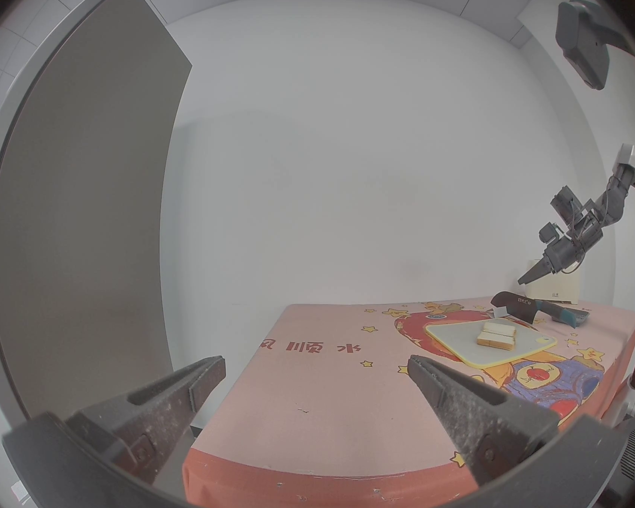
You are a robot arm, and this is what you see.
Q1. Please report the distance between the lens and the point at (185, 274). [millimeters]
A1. Close to 665 millimeters.

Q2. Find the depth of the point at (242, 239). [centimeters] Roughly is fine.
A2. The depth is 67 centimeters.

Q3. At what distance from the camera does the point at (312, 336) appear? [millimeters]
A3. About 396 millimeters.

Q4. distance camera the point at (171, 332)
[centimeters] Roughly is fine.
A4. Roughly 66 centimeters.

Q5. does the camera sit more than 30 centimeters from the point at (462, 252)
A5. Yes

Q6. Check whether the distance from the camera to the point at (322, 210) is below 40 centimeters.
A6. No

